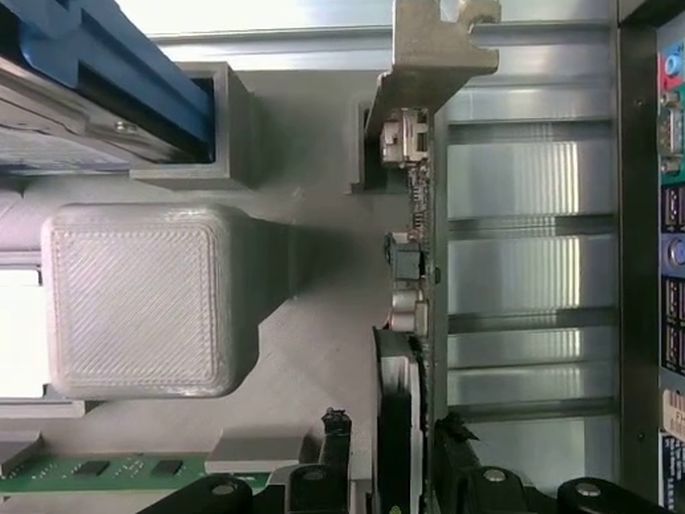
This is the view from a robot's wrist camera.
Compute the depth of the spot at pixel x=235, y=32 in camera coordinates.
About 8.6 in
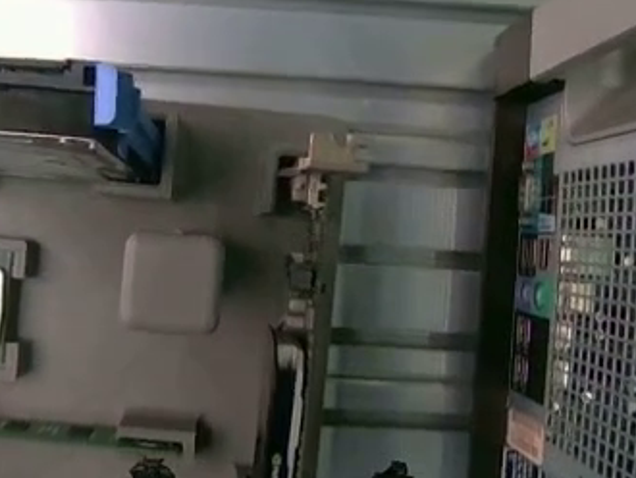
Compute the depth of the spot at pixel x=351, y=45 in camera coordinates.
About 14.6 in
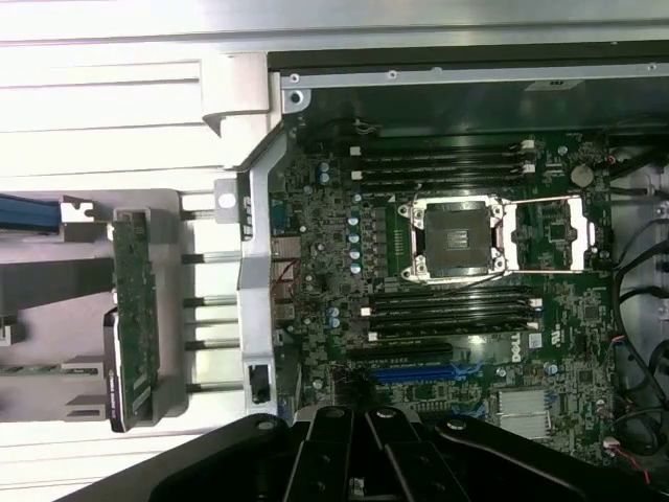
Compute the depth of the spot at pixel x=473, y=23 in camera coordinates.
About 14.7 in
